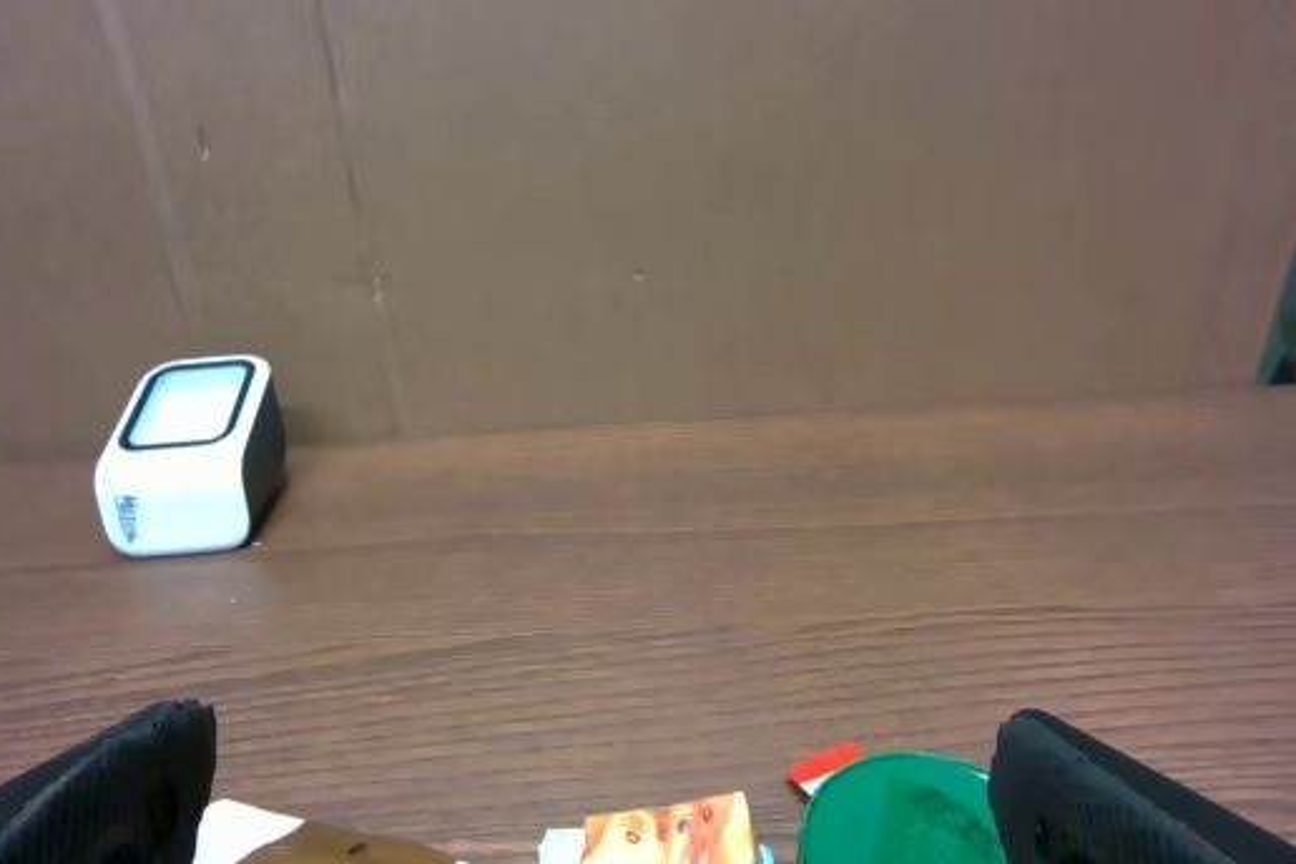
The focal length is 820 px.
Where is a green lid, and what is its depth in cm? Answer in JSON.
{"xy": [900, 817], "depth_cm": 19.9}
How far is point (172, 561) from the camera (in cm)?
49.6
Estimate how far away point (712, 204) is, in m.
0.570
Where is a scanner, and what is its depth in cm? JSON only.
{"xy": [189, 453], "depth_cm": 48.5}
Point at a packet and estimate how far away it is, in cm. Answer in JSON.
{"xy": [664, 850], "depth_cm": 23.2}
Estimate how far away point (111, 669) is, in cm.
40.4
